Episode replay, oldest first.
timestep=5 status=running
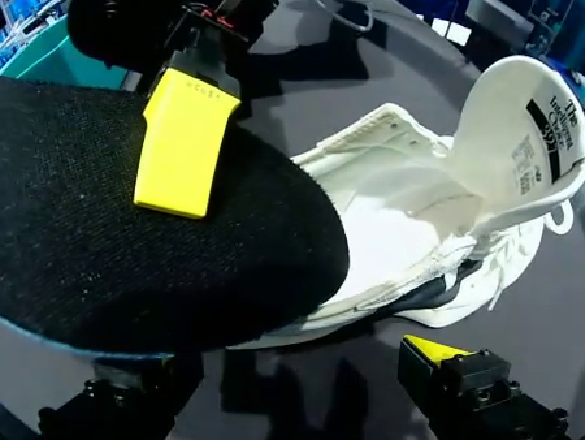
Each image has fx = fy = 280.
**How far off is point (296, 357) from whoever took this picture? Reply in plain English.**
The camera is separated from point (296, 357) by 6.8 inches.

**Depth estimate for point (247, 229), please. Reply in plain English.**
From the lens, point (247, 229) is about 3.2 inches away.

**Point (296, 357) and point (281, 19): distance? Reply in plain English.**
The straight-line distance between point (296, 357) and point (281, 19) is 21.5 inches.

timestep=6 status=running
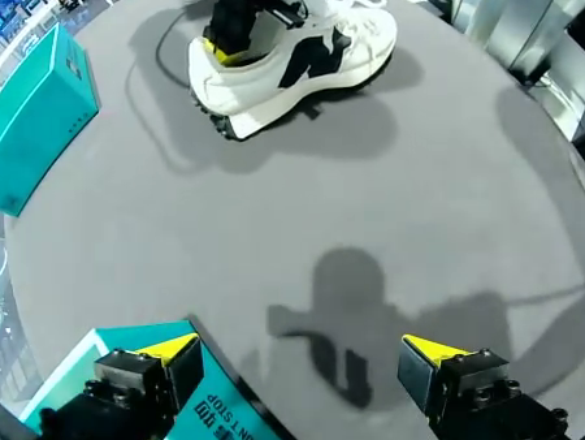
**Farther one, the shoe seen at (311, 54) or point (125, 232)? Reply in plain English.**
Between point (125, 232) and the shoe seen at (311, 54), the one that lies farther from the camera is point (125, 232).

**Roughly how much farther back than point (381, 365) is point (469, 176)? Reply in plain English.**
The difference in camera distance, point (469, 176) minus point (381, 365), is 1.6 inches.

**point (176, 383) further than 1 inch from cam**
Yes

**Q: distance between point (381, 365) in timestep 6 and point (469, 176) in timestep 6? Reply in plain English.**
Measured point to point, point (381, 365) in timestep 6 and point (469, 176) in timestep 6 are 9.5 inches apart.

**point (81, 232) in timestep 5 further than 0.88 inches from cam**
Yes

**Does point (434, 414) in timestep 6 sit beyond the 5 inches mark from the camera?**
No

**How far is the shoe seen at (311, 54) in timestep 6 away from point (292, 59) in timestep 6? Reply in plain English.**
Straight-line distance, the shoe seen at (311, 54) in timestep 6 to point (292, 59) in timestep 6: 0.9 inches.

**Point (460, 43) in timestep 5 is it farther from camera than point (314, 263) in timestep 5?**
Yes

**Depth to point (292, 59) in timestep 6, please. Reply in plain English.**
The range from the camera to point (292, 59) in timestep 6 is 9.8 inches.

